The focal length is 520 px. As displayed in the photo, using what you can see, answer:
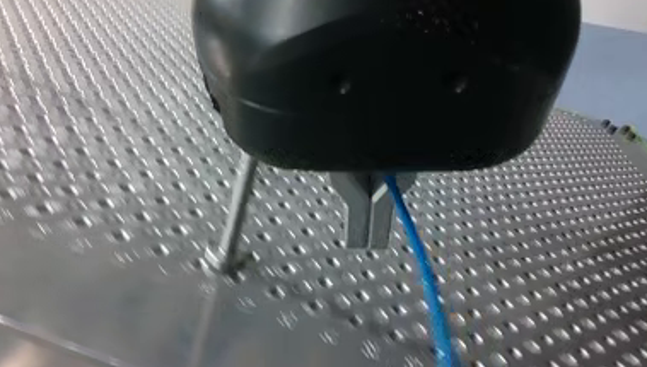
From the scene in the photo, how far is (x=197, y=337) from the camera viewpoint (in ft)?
0.675

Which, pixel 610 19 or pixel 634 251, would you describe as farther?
pixel 610 19

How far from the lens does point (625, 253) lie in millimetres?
397

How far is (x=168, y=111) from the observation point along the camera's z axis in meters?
0.389

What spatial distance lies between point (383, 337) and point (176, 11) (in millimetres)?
549

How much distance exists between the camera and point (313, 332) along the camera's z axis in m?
0.227

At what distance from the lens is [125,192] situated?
0.281m

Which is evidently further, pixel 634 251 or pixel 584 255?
pixel 634 251

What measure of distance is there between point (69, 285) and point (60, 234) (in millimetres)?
36

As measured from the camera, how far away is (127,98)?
1.277ft

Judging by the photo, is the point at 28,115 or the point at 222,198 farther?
the point at 28,115

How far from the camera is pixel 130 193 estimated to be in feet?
0.923

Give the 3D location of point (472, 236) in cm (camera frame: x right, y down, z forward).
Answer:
(10.0, 3.6, 34.9)

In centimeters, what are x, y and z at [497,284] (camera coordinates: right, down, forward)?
(10.3, 6.0, 30.6)

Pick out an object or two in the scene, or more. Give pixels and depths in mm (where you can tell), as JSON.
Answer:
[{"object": "blue cable", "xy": [431, 291]}, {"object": "post", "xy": [238, 215], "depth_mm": 237}]

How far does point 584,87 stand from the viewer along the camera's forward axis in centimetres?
107.6

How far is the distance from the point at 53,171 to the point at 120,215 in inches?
2.01

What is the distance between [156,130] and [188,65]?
153 millimetres
